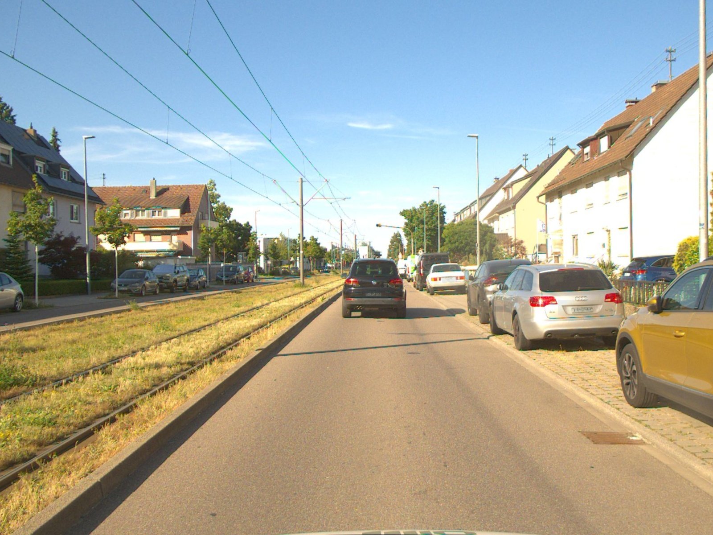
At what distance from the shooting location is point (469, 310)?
2232cm

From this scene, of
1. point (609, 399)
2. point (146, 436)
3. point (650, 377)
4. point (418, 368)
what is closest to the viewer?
point (146, 436)

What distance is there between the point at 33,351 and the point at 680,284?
11.6 m

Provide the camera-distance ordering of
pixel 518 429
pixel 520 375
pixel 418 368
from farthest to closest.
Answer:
pixel 418 368
pixel 520 375
pixel 518 429

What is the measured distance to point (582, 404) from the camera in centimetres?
797

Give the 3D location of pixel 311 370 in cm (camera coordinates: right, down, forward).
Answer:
(-66, 143, 1058)

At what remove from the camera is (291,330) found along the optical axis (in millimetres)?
15510

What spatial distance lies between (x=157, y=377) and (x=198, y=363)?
1.76m

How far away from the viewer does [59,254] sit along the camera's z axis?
1824 inches

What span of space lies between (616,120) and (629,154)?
1424 cm

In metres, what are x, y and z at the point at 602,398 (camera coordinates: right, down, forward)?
(2.82, 1.43, 8.14)

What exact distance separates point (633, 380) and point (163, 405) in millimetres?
5128

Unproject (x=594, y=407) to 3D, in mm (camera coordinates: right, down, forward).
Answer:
(2637, 1476, 7899)

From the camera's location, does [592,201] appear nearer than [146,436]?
No

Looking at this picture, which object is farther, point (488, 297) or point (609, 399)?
point (488, 297)

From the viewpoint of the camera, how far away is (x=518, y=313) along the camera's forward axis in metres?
12.9

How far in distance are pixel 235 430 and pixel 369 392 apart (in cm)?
234

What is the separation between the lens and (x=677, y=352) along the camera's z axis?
659 cm

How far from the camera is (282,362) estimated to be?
11.2 metres

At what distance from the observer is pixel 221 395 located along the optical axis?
8.35 metres

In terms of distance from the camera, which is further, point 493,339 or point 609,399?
point 493,339

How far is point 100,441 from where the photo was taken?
645 centimetres

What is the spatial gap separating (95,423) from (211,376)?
2.45m
